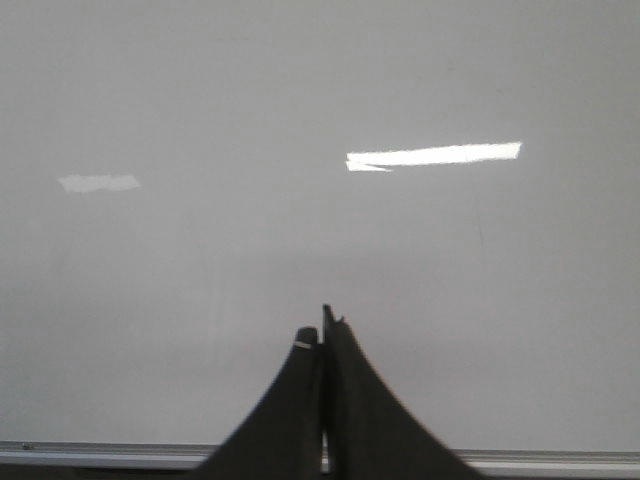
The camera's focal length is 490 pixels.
<question>distance between the surface at (124, 334) and the surface at (163, 22)?</question>
<answer>0.238 metres</answer>
<question>Let me check the distance from the surface at (272, 392) to the surface at (503, 132).</question>
<answer>0.294 metres</answer>
<question>How far does the surface at (346, 417) lie from the point of view of this shot?</question>
<answer>0.077 metres</answer>
<question>Next, the distance between the surface at (346, 417) and the surface at (66, 120).</question>
<answer>0.380 metres</answer>
<question>Let me know the depth of the surface at (272, 392).</question>
<answer>0.084 metres</answer>
<question>Depth comparison between the surface at (503, 132) and the surface at (124, 334): which is farther?</question>
<answer>The surface at (124, 334)</answer>
<question>Camera-to-surface at (577, 359) range?</question>
<answer>0.337 metres</answer>
